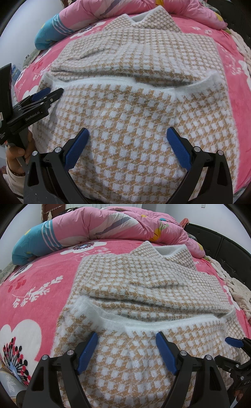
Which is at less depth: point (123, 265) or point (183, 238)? point (123, 265)
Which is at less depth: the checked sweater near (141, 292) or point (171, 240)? checked sweater near (141, 292)
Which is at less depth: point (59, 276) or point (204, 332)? point (204, 332)
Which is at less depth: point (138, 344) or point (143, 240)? point (138, 344)
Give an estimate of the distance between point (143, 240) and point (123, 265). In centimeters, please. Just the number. 54.1
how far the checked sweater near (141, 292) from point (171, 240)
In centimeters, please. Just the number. 71.4
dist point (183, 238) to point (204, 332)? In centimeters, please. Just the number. 76.9
